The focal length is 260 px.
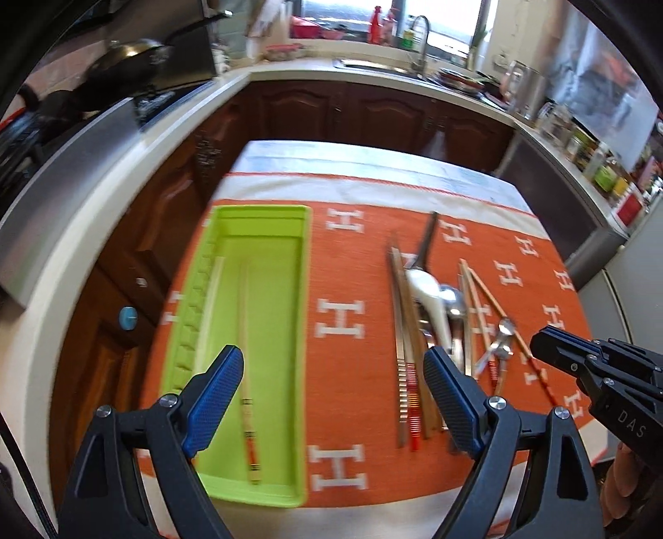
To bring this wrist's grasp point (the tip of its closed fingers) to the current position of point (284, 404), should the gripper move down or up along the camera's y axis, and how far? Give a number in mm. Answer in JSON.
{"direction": "down", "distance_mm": 75}

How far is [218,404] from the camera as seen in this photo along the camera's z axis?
0.083 meters

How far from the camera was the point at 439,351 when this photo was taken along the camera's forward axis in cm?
10.1

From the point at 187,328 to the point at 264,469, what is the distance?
0.481 ft

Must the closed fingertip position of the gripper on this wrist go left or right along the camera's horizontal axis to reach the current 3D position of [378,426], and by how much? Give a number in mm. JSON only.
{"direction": "right", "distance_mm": 45}

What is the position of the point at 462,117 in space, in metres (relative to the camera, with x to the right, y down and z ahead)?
(0.527, -0.652, 0.759)

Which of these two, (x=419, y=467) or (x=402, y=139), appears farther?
(x=402, y=139)

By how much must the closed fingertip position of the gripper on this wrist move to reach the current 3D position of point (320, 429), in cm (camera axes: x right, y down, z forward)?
(-0.8, 9.6, 7.0)

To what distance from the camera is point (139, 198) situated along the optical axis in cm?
30.3

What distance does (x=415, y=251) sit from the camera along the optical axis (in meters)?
0.326

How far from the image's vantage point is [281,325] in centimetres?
25.2

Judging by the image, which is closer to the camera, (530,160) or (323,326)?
(323,326)

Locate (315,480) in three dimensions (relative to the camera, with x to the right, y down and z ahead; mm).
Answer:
(-13, 172, 172)

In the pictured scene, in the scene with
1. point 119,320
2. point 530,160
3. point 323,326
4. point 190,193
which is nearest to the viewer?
point 323,326

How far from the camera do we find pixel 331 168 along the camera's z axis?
1.395 feet

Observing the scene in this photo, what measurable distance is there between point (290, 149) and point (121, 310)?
424 mm

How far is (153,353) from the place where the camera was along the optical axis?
8.54 inches

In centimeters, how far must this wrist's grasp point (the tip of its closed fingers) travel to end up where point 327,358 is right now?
11.5

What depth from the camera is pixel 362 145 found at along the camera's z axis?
2.966 ft

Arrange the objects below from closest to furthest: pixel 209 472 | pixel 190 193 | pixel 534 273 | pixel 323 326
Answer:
pixel 209 472, pixel 323 326, pixel 534 273, pixel 190 193

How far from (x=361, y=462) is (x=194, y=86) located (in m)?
0.916

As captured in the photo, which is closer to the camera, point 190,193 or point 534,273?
point 534,273

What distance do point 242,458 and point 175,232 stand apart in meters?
0.448

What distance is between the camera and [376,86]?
27.49 inches

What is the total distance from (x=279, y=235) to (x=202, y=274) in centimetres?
11.1

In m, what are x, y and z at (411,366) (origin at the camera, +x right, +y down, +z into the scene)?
(0.082, 0.085, 0.238)

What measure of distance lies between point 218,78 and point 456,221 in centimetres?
83.8
